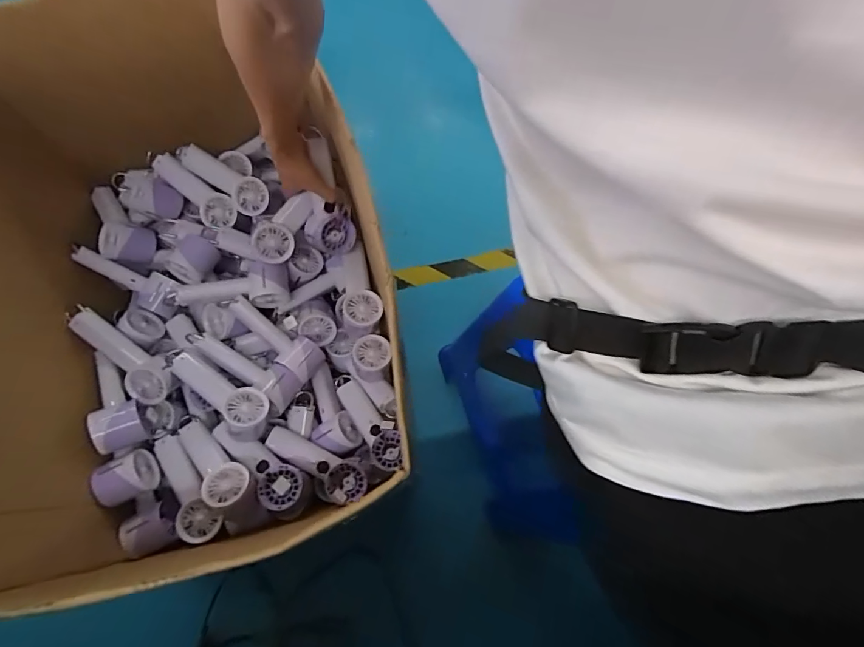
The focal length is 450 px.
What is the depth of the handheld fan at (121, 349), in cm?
69.1
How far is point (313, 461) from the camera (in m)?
0.681
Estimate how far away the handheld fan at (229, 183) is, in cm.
75.7
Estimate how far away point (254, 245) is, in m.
0.703
